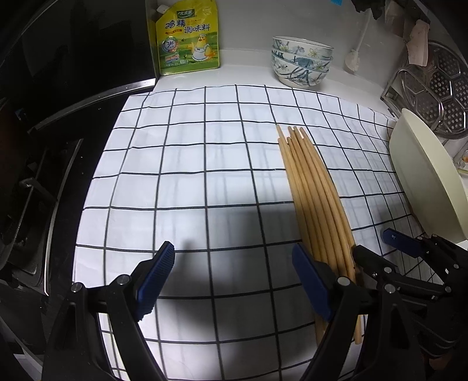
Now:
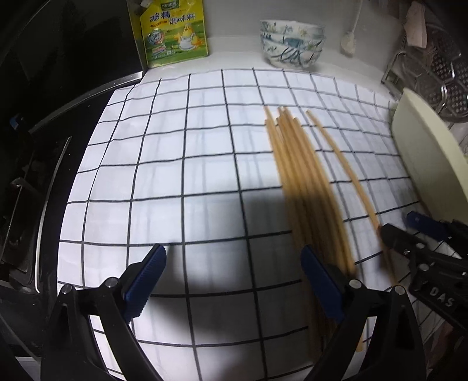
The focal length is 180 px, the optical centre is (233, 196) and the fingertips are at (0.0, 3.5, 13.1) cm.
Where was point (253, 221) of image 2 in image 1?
[269, 231]
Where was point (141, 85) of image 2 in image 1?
[156, 94]
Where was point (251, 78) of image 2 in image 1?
[264, 95]
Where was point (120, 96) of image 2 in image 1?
[135, 103]
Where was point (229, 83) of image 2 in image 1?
[243, 99]
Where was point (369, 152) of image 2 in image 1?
[368, 170]
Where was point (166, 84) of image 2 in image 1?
[182, 95]
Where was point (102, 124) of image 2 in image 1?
[119, 130]
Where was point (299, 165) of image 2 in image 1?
[308, 181]
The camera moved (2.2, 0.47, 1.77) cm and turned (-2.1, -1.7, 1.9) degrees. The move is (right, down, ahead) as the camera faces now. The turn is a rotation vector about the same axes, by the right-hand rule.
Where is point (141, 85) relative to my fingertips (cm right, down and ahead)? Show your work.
Same point in image 1: (156, 94)
Lens distortion: too large to triangulate
Depth by eye ≈ 20.6 cm
Right of the camera ≈ -13.9 cm
Down from the camera ≈ -16.7 cm
From the fingertips = (right, down, depth) − fingertips = (-13.9, -16.7, 20.6) − (0.0, 3.5, 13.1) = (-13.9, -20.2, 7.5) cm
Between the fingers? no
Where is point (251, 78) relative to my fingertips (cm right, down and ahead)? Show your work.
Same point in image 1: (264, 95)
Lens distortion: large, but it has little effect on this depth
Corrected for the turn = (264, 95) rotated by (2.1, 1.7, -1.9) degrees = (267, 84)
Shift in x = 267 − 251 = 16 px
Pixels from centre = 267 − 233 = 34 px
Depth = (focal length × move right − pixels from centre × move ahead) / shift = (180 × 2.2 − 34 × 1.77) / 16 = (396 − 60.18) / 16 = 335.82 / 16 = 21.0 cm
Right of the camera ≈ 2.6 cm
Down from the camera ≈ -16.5 cm
From the fingertips = (right, down, depth) − fingertips = (2.6, -16.5, 21.0) − (0.0, 3.5, 13.1) = (2.6, -20.0, 7.9) cm
Between the fingers? no
